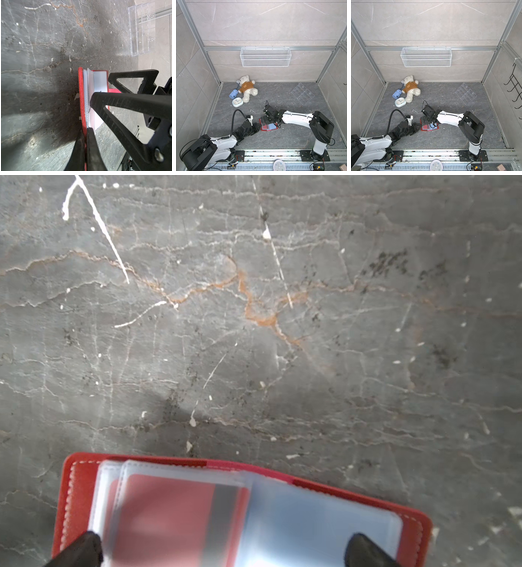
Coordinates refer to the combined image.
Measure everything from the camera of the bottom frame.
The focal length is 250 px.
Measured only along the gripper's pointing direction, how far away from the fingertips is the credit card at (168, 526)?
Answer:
0.01 m from the fingertips.
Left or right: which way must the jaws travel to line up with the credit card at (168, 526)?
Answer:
Pretty sure it's left.
